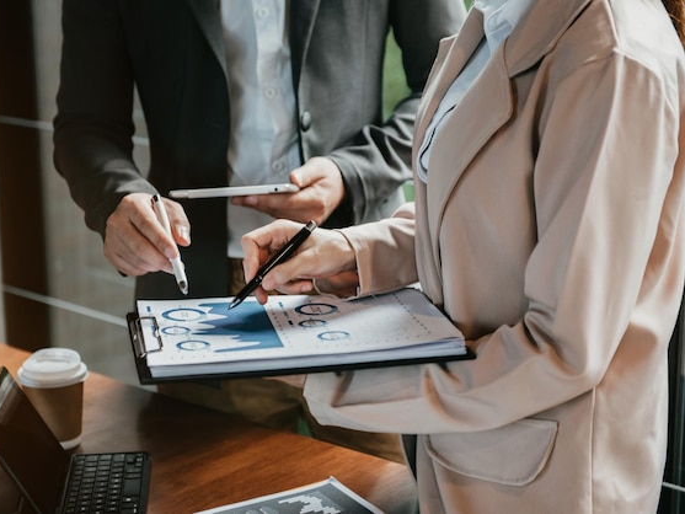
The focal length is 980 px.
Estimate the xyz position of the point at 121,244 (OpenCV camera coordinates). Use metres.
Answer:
(-0.37, -0.02, 1.61)

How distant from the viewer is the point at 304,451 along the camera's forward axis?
1414 millimetres

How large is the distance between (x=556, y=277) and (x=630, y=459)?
26cm

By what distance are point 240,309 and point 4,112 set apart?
1.80 metres

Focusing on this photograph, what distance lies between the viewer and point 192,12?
5.88ft

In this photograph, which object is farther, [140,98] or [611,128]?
[140,98]

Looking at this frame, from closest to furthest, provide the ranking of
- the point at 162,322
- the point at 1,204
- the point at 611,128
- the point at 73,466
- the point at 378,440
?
the point at 611,128 < the point at 162,322 < the point at 73,466 < the point at 378,440 < the point at 1,204

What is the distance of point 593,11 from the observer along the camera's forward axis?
0.95m

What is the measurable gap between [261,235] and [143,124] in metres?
0.78

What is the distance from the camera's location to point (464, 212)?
104 centimetres

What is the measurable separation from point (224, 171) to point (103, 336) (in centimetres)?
107

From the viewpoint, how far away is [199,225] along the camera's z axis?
1851 millimetres

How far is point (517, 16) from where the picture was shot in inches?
41.4

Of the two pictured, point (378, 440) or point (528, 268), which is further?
point (378, 440)

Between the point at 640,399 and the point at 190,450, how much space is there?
2.21 ft

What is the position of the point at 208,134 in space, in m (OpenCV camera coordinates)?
(-0.26, -0.23, 1.85)

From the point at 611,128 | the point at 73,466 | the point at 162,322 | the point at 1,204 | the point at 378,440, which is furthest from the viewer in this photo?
the point at 1,204

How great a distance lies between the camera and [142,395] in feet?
5.27

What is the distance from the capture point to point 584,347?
3.05 feet

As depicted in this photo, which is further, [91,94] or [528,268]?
[91,94]

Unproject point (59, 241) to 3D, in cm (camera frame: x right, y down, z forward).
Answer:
(-80, -4, 274)

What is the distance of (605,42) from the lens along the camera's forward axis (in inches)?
36.2

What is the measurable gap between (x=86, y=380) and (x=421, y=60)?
2.70ft
